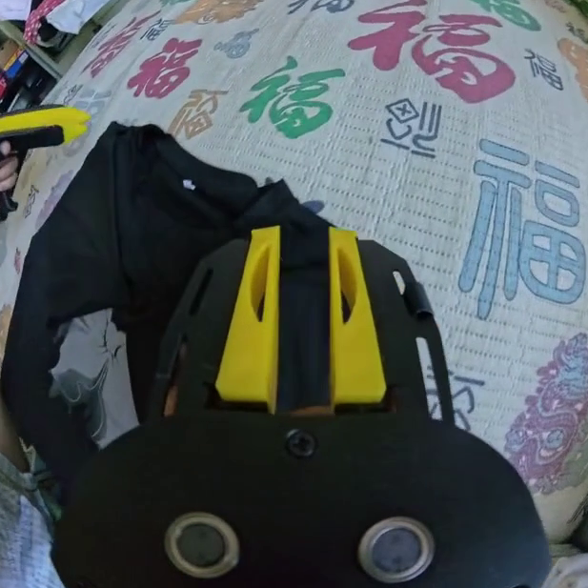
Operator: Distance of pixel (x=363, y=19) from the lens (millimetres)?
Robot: 208 millimetres.
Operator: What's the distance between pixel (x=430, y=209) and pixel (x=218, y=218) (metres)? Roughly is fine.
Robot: 0.18 metres.
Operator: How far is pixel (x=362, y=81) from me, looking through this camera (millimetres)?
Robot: 206 millimetres.
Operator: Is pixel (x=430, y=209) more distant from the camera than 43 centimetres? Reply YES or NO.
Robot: NO.
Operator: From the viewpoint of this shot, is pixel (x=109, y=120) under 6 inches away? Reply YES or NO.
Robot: NO.
